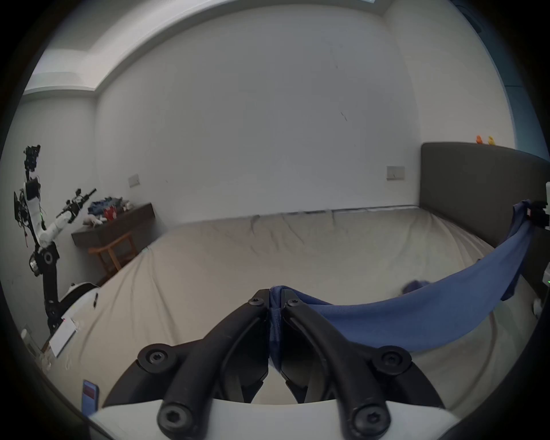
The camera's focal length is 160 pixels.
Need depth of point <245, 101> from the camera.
880 millimetres from the camera.
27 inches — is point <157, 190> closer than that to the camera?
no
